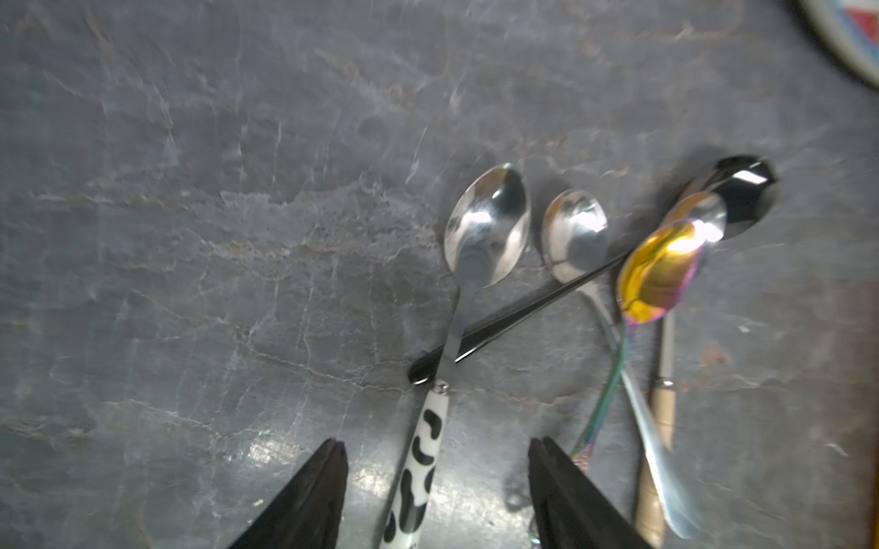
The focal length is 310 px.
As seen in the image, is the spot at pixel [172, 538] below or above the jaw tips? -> below
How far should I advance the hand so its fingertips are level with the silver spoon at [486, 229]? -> 7.6 centimetres
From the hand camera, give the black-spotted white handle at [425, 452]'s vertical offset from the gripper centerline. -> down 3.5 centimetres
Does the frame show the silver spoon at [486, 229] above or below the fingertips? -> above
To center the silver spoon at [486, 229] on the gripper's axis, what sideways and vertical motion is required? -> right 2.4 centimetres, up 4.1 centimetres
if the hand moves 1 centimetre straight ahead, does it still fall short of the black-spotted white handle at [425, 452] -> yes
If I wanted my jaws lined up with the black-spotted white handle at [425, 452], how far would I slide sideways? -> left 0.4 centimetres
